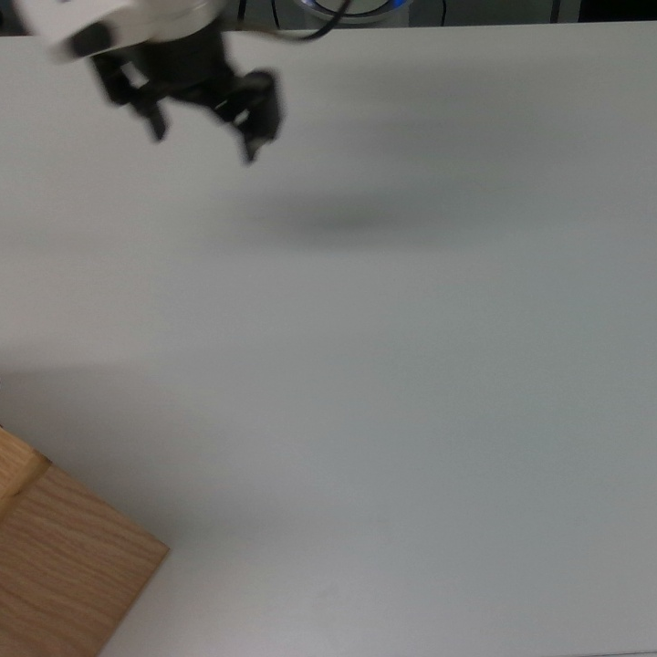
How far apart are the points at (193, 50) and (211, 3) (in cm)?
3.9
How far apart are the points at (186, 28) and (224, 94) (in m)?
0.09
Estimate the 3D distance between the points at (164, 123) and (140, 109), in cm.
4.3
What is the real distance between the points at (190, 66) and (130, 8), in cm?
7.4
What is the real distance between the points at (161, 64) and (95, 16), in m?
0.07
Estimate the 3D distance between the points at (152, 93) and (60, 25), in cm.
13.2
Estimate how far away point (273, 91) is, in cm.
63.3
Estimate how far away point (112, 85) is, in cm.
64.6
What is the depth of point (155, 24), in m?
0.52
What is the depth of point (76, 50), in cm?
51.8
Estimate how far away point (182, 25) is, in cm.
53.1
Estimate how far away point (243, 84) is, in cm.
61.6
